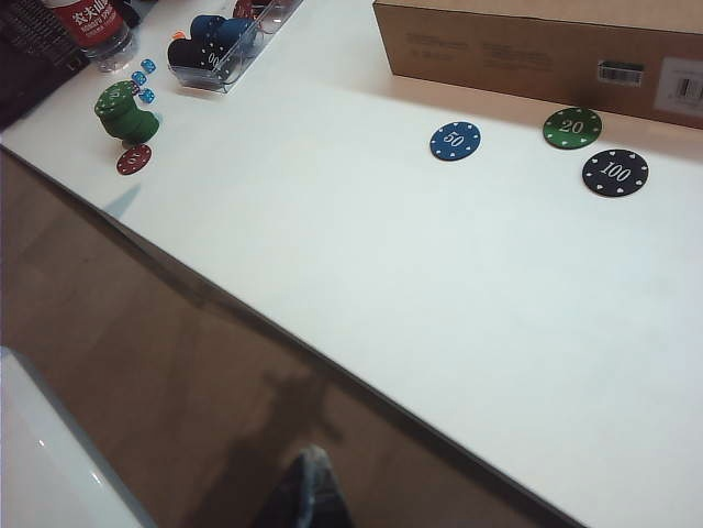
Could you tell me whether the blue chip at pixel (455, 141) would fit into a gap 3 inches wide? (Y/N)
Y
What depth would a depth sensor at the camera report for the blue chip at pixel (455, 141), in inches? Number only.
15.1
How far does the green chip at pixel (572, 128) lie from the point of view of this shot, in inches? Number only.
14.0
